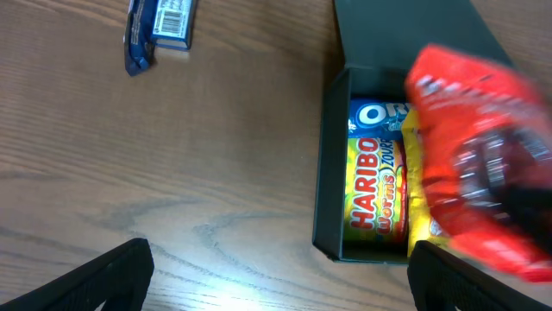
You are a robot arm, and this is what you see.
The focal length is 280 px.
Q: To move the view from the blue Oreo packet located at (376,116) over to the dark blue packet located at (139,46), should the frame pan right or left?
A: left
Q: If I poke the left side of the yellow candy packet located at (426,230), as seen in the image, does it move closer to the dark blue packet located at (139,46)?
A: no
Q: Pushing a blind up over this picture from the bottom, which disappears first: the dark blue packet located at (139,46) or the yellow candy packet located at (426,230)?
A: the yellow candy packet
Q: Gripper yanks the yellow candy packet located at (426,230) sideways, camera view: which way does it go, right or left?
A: left
